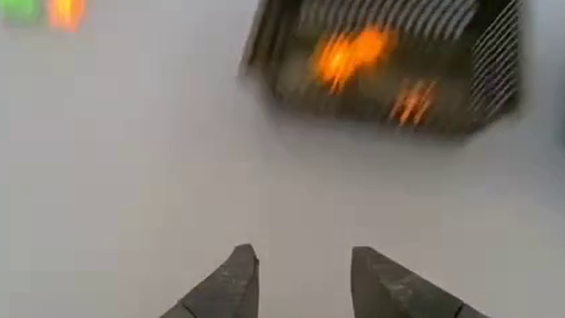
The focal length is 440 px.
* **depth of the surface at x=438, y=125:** 27.6cm
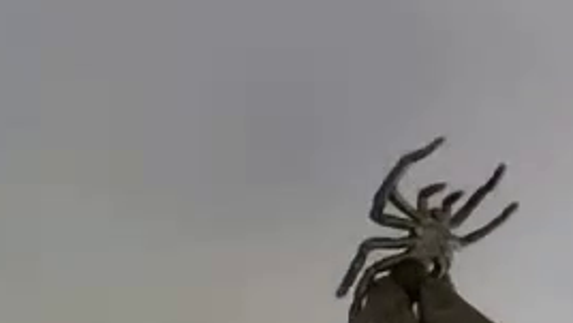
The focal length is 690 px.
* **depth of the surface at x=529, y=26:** 12.4cm
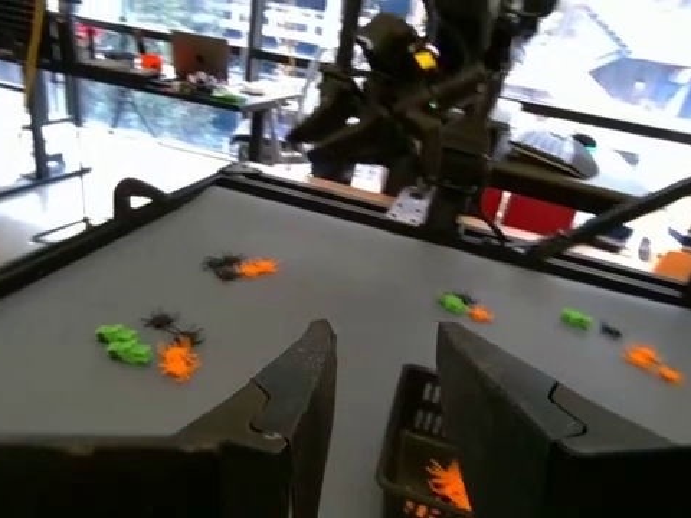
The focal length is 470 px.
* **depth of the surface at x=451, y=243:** 70.0cm
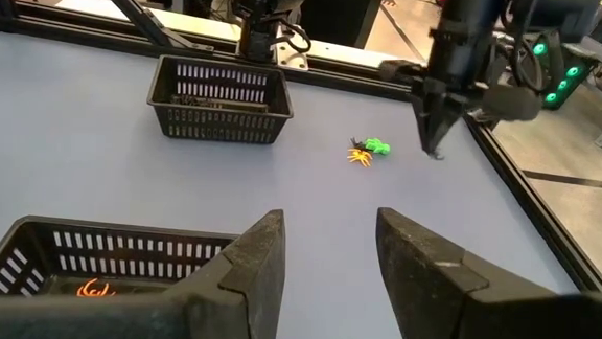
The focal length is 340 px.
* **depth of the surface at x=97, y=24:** 51.4cm
